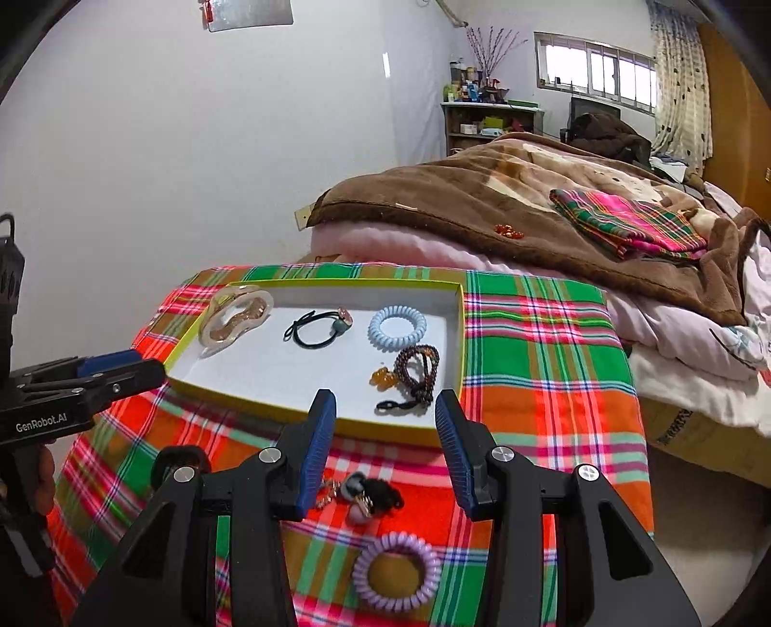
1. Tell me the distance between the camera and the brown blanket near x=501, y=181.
It's about 60.4 cm away.
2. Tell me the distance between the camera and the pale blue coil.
It's about 26.4 cm away.
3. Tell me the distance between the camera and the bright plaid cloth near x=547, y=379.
It's about 21.6 cm away.
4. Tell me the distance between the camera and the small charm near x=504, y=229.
It's about 46.9 cm away.
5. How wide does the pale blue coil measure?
About 5.2 cm across.
